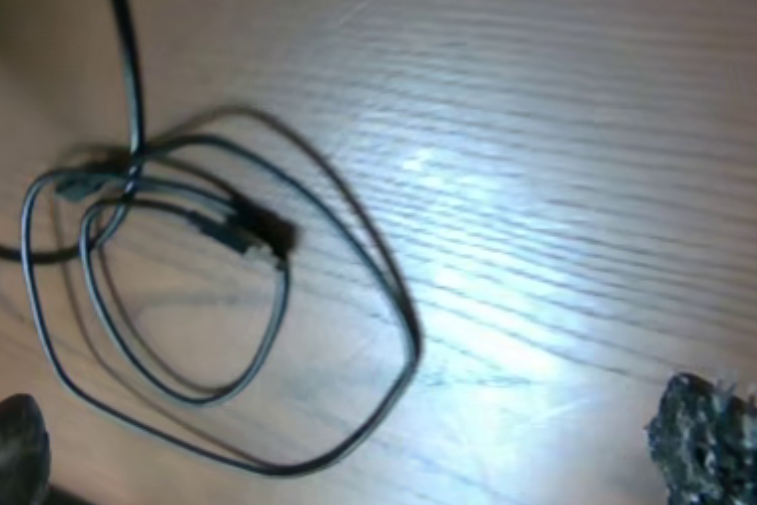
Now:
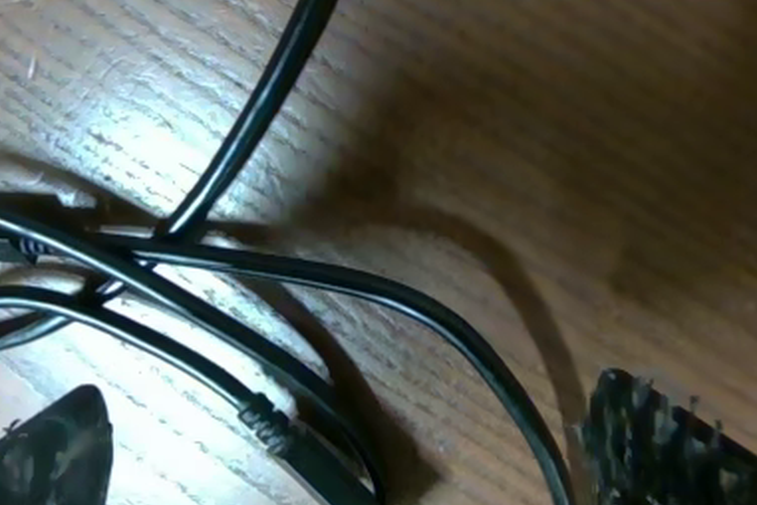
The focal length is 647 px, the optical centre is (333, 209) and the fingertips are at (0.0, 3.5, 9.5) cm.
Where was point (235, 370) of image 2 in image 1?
[187, 206]
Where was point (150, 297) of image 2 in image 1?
[142, 186]
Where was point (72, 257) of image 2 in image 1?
[102, 180]
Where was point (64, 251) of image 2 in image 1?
[99, 179]
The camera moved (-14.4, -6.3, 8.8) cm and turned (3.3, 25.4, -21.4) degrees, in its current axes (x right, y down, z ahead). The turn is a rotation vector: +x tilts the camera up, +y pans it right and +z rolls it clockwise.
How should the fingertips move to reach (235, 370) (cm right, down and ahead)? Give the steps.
Match in image 1: (187, 206)
Lens distortion: small
Without the rotation = (187, 206) rotated by (-3.3, -25.4, 21.4) degrees = (-158, 119)
Shift in x = -158 − 235 = -393 px
Pixels from centre = -158 − 333 = -491 px
Depth = (focal length × move right − pixels from centre × move ahead) ÷ shift = (647 × (-14.4) − (-491) × 8.8) ÷ (-393) = (-9316.8 − (-4320.8)) ÷ (-393) = -4996 ÷ (-393) = 12.7 cm
Right of the camera = (x − centre x) × depth ÷ focal length = (235 − 333) × 12.7 ÷ 647 = -1.9 cm
Down from the camera = (y − centre y) × depth ÷ focal length = (370 − 209) × 12.7 ÷ 647 = 3.2 cm
Offset = (right, down, depth) − fingertips = (-1.9, 3.2, 12.7) − (0.0, 3.5, 9.5) = (-1.9, -0.3, 3.2) cm
Is that point where the fingertips would close? no
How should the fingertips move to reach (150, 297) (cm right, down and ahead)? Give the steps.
Match in image 1: (142, 186)
Lens distortion: small
Without the rotation = (142, 186) rotated by (-3.3, -25.4, 21.4) degrees = (-213, 72)
Shift in x = -213 − 150 = -363 px
Pixels from centre = -213 − 333 = -546 px
Depth = (focal length × move right − pixels from centre × move ahead) ÷ shift = (647 × (-14.4) − (-546) × 8.8) ÷ (-363) = (-9316.8 − (-4804.8)) ÷ (-363) = -4512 ÷ (-363) = 12.4 cm
Right of the camera = (x − centre x) × depth ÷ focal length = (150 − 333) × 12.4 ÷ 647 = -3.5 cm
Down from the camera = (y − centre y) × depth ÷ focal length = (297 − 209) × 12.4 ÷ 647 = 1.7 cm
Offset = (right, down, depth) − fingertips = (-3.5, 1.7, 12.4) − (0.0, 3.5, 9.5) = (-3.5, -1.8, 2.9) cm
Is that point where the fingertips would close? no
